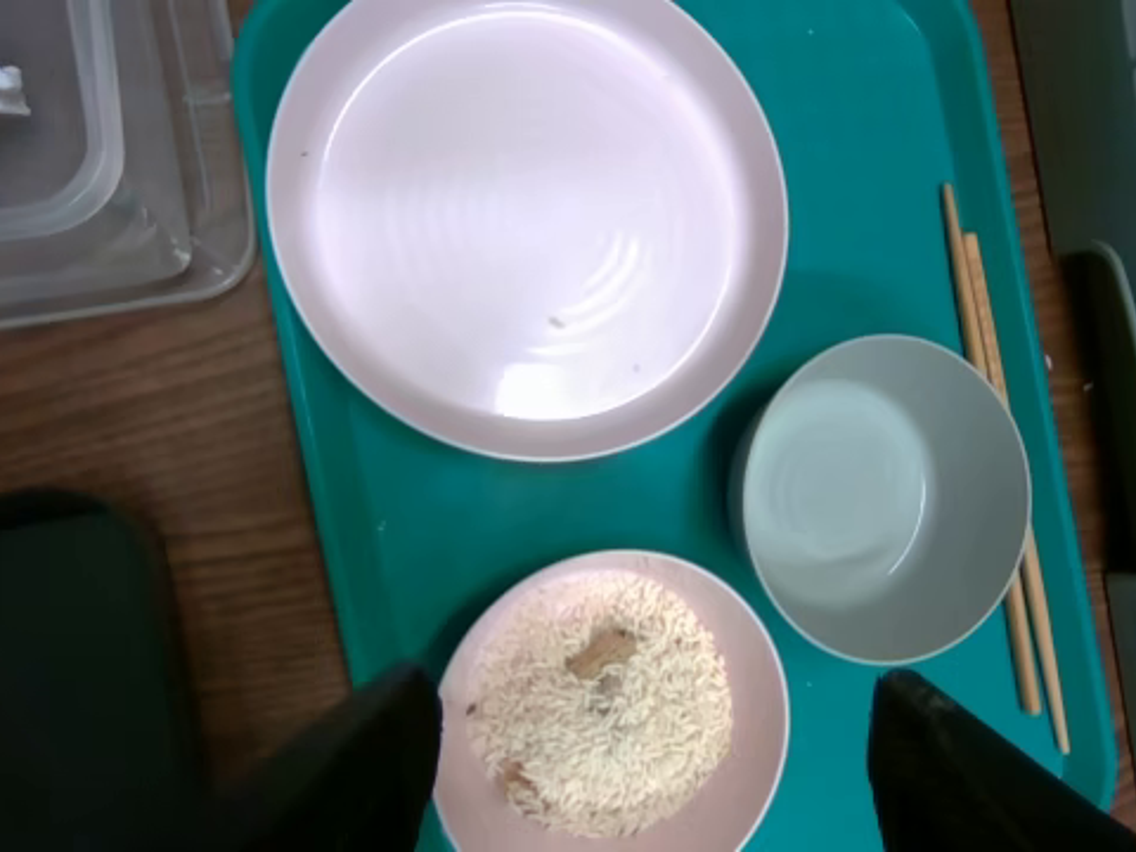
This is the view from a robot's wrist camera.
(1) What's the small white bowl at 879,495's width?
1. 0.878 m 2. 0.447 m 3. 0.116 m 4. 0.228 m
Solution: 3.
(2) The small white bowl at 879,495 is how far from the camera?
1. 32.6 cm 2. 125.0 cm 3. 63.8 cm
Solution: 1.
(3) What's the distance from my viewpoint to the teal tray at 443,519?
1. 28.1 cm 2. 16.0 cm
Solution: 1.
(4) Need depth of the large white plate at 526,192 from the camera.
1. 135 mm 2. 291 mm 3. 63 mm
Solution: 2.
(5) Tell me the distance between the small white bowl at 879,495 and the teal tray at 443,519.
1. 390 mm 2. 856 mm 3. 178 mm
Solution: 3.
